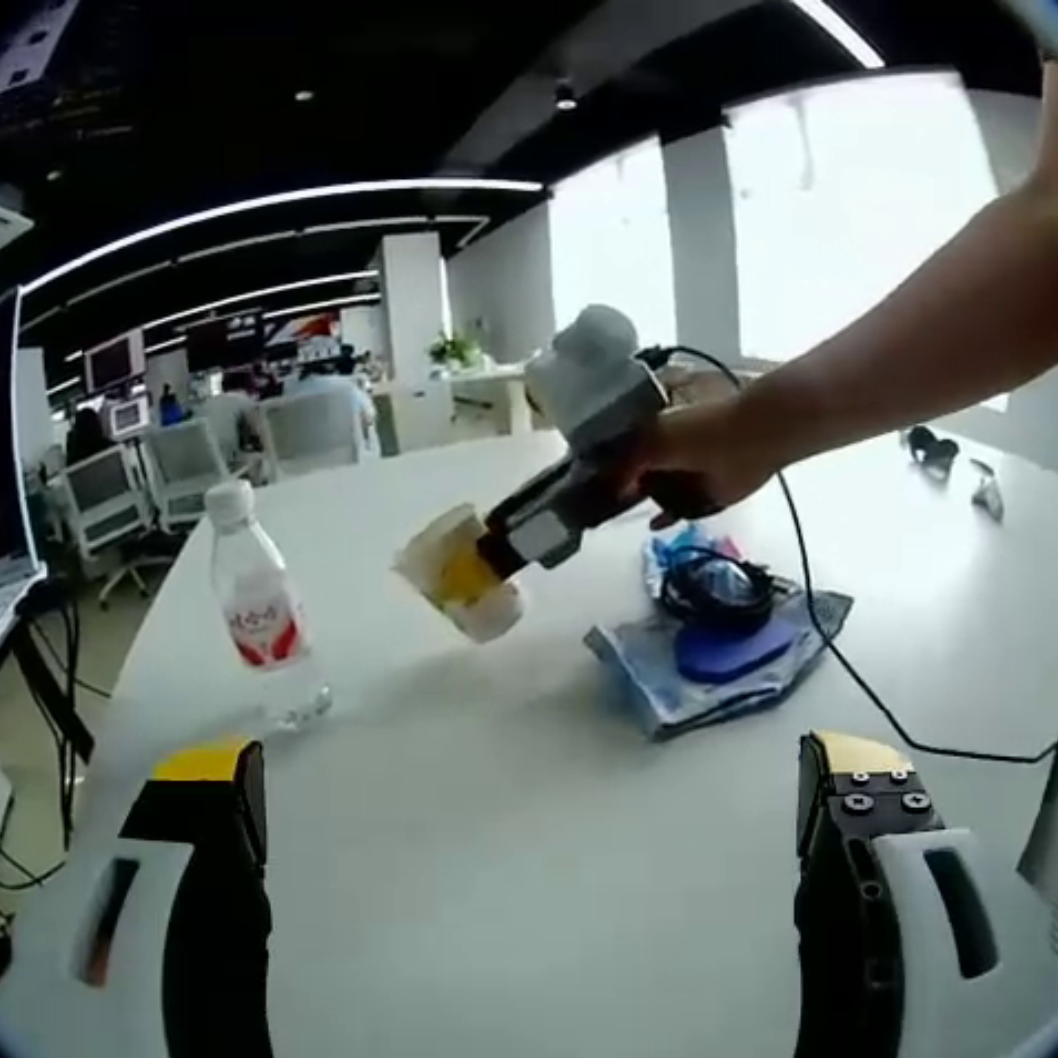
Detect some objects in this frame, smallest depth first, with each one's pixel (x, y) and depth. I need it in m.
clear plastic water bottle: [258, 602], 0.251 m
coiled black cable: [706, 586], 0.370 m
white office chair: [182, 460], 1.958 m
white office chair: [300, 433], 1.963 m
computer monitor: [238, 340], 2.661 m
green potted plant: [455, 351], 3.548 m

